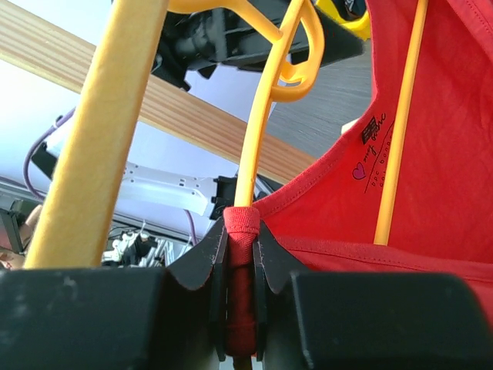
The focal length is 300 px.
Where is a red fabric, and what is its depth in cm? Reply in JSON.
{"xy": [242, 221], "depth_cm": 11.3}
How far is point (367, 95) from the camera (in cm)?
52.0
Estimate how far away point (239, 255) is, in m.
0.11
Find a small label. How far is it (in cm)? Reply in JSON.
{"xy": [372, 127], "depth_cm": 19.2}
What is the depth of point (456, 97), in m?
0.22
